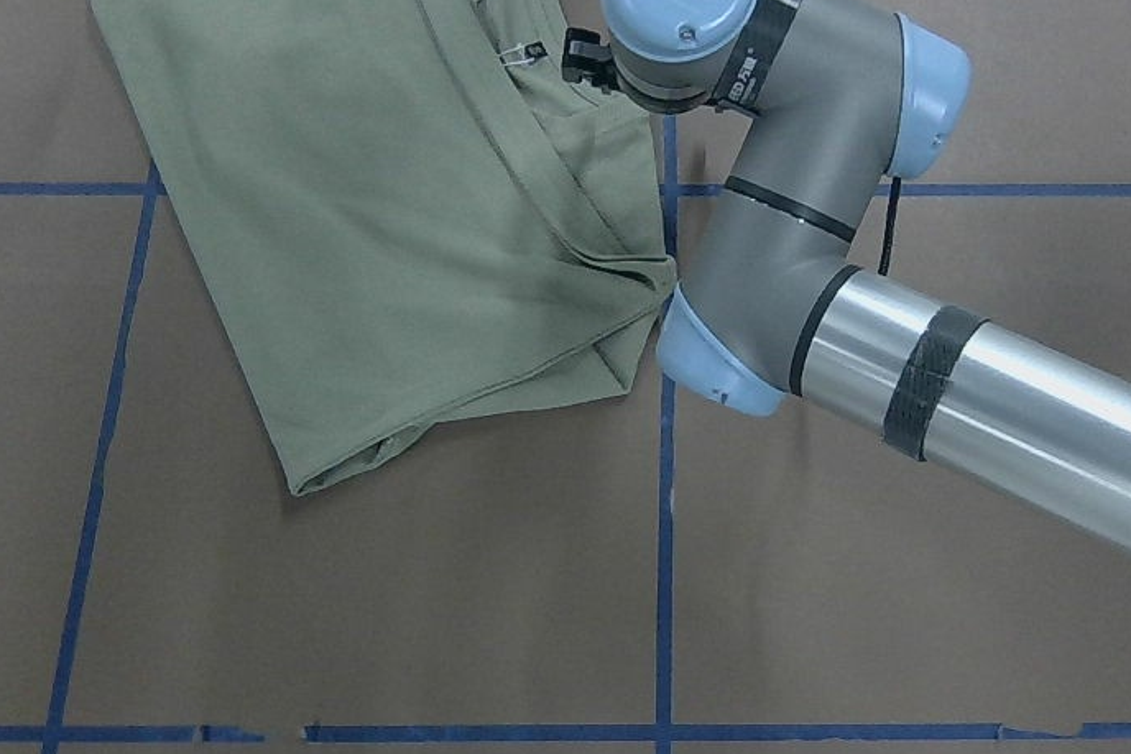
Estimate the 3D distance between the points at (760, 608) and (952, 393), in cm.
30.1
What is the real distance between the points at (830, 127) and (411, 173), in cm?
42.8
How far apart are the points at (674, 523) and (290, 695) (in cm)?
27.9
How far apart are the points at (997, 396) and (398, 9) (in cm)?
63.7
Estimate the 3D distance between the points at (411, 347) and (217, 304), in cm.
15.5
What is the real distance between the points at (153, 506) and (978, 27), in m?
0.736
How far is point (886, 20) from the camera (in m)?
0.583
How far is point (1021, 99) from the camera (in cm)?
93.4
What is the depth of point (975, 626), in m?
0.786
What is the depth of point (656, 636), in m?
0.782
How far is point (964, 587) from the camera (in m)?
0.793
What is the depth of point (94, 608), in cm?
78.3
